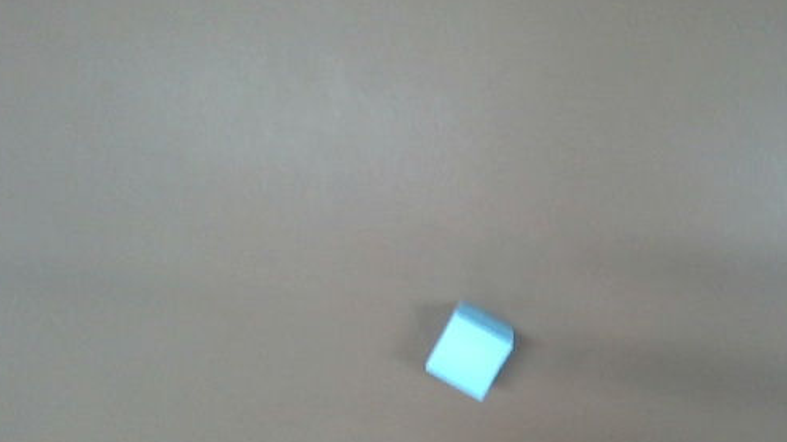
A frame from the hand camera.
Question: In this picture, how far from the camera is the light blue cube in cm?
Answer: Roughly 56.2 cm.

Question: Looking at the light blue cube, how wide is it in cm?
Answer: Somewhere near 6.1 cm.

